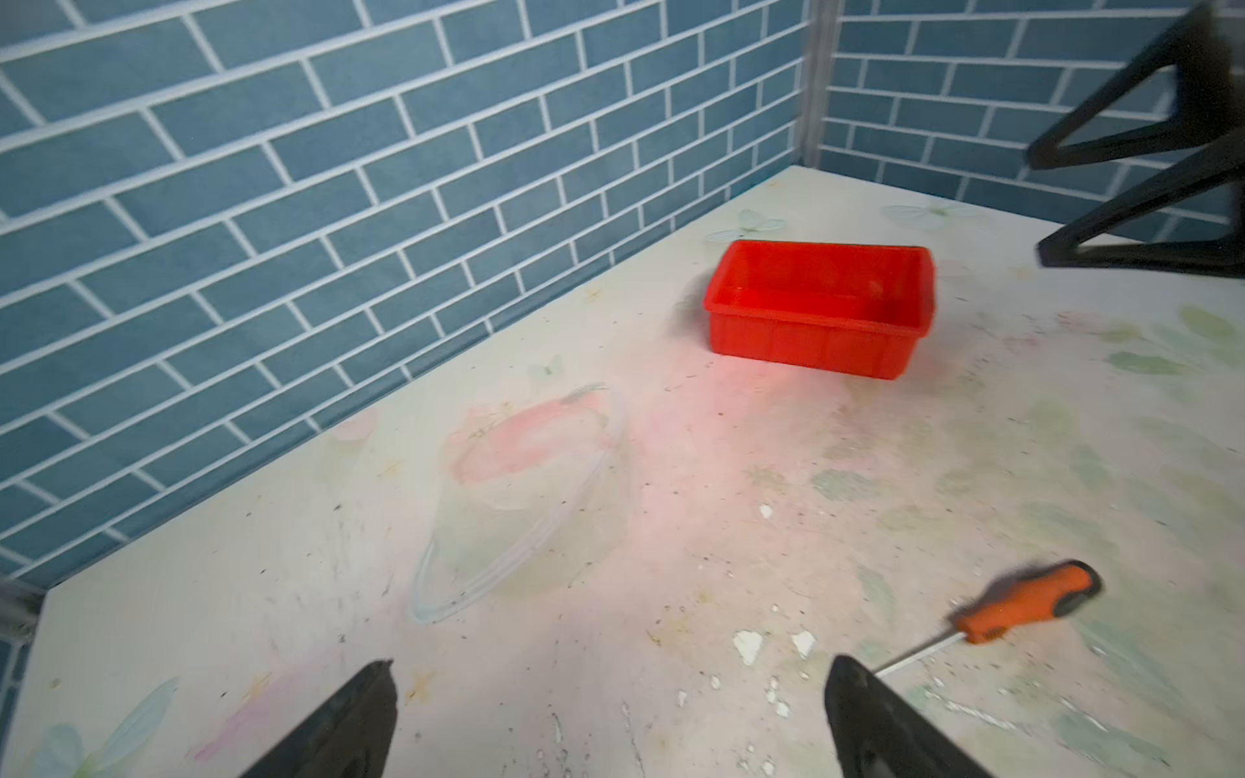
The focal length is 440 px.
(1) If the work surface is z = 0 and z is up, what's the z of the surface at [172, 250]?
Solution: ~20.6 centimeters
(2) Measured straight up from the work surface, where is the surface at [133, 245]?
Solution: ~21.9 centimeters
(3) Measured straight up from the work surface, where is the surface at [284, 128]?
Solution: ~25.7 centimeters
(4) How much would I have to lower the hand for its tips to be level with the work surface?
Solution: ~22.2 centimeters
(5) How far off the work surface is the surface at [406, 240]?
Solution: ~13.4 centimeters
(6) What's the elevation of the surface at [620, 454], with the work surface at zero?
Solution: ~0.0 centimeters
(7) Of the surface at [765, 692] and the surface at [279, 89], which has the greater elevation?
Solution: the surface at [279, 89]
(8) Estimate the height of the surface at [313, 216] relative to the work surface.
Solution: ~18.9 centimeters
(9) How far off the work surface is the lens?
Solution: ~32.4 centimeters
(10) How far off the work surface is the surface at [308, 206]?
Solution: ~19.7 centimeters
